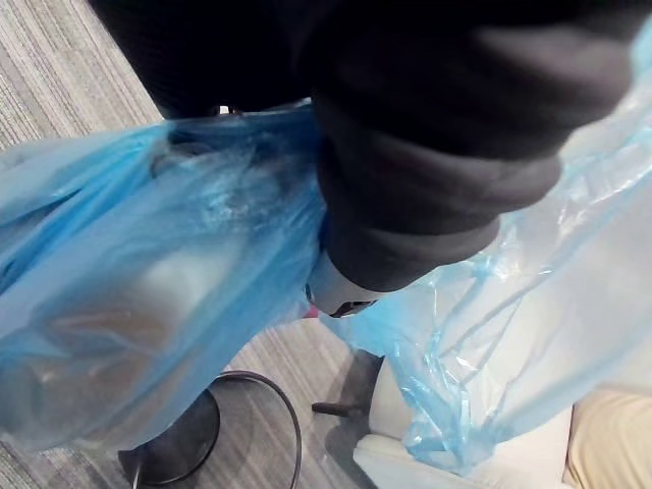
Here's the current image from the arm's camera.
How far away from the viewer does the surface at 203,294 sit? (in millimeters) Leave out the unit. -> 81
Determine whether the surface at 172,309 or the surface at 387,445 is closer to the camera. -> surface at 172,309
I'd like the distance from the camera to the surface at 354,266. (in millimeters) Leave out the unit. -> 81
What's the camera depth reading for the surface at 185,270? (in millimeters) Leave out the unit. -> 79
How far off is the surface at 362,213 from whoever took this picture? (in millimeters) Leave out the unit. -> 66
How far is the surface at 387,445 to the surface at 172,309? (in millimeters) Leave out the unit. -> 694
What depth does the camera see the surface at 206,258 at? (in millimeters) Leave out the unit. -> 80
